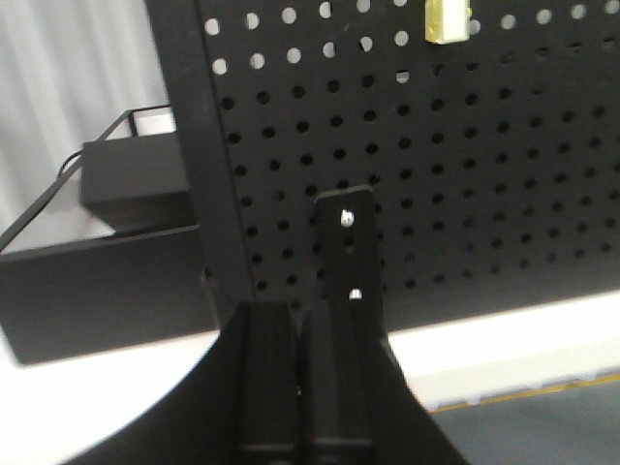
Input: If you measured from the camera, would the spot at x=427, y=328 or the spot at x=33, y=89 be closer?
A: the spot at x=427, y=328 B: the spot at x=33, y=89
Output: A
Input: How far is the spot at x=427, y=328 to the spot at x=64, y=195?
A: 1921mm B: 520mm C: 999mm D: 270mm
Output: D
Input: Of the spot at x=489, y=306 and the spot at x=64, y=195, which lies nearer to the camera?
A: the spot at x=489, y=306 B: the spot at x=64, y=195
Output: A
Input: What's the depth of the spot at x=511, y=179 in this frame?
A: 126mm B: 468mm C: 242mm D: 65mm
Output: C
